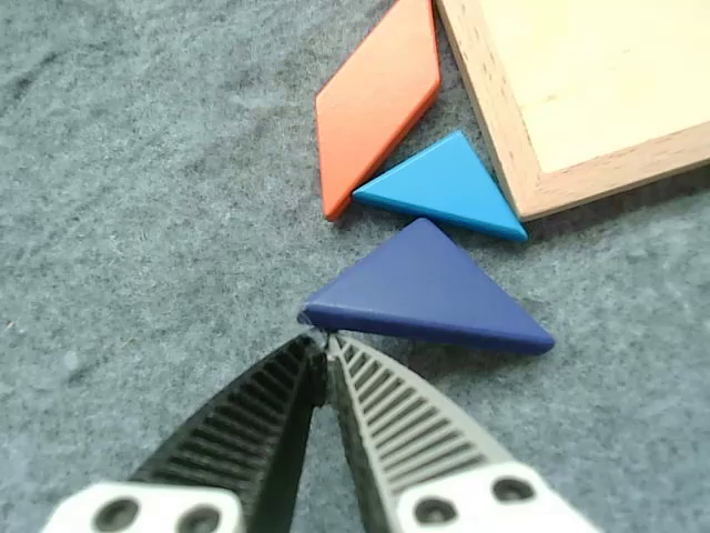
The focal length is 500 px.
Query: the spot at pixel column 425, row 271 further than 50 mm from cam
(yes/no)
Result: yes
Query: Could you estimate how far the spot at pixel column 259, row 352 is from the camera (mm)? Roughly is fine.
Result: 144 mm
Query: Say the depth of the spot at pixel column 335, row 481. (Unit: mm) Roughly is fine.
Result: 136 mm
